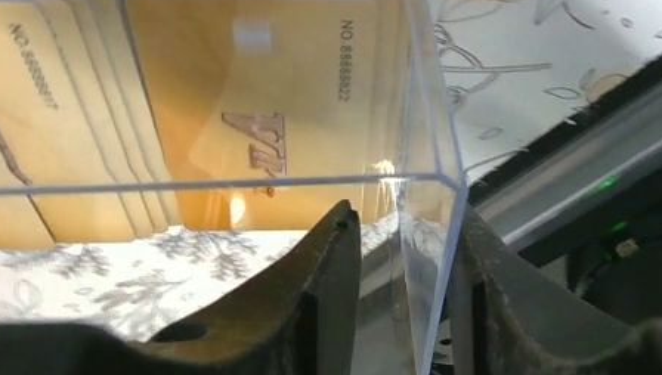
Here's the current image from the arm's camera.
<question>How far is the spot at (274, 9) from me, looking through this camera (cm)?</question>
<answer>The spot at (274, 9) sits about 14.7 centimeters away.</answer>
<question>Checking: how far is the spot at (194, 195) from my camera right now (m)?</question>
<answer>The camera is 0.195 meters from the spot at (194, 195).</answer>
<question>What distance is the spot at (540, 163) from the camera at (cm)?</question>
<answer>It's 20.6 centimeters away.</answer>
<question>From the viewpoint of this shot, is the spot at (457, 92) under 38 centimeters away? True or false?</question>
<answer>true</answer>
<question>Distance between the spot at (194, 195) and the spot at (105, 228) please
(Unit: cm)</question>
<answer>About 3.1 centimeters apart.</answer>
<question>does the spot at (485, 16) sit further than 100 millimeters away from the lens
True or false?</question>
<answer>true</answer>
